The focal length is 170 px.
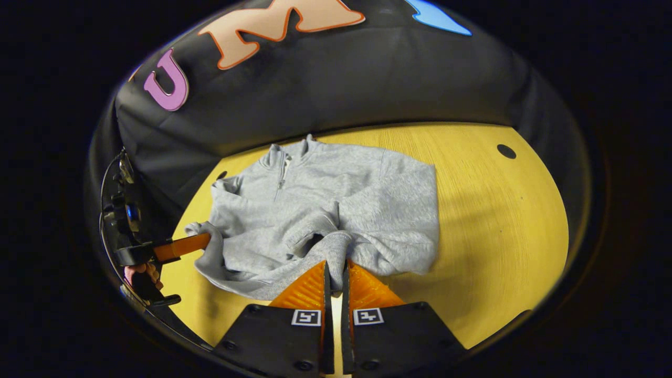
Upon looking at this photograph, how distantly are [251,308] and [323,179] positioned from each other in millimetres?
271

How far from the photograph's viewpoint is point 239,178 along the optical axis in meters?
0.43

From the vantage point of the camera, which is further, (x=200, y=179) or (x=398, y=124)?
(x=200, y=179)

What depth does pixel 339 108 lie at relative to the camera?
40.9 cm

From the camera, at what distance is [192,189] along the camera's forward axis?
2.070 ft

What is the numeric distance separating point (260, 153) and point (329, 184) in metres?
0.36

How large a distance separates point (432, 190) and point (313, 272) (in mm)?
206

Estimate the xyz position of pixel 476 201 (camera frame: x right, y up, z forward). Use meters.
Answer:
(0.215, -0.013, 0.192)

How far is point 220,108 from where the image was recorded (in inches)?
16.03

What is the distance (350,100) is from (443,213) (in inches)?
14.82

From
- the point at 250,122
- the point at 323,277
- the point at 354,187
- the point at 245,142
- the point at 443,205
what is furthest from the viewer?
the point at 245,142

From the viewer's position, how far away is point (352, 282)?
0.11m

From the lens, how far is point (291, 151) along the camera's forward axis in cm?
44.6

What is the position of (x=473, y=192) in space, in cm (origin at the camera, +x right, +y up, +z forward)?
(21.8, 0.2, 20.4)

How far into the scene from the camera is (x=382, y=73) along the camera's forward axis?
11.91 inches

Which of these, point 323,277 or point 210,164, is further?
point 210,164

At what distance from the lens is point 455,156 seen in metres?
0.26

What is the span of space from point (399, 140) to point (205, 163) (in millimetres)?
783

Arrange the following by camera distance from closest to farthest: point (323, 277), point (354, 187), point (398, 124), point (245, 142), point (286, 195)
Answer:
point (323, 277) → point (354, 187) → point (286, 195) → point (398, 124) → point (245, 142)

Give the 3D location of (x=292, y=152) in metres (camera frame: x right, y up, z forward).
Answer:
(-0.119, 0.128, 0.440)

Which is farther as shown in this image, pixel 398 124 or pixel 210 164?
pixel 210 164

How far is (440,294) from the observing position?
133mm

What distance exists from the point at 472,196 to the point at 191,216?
744mm
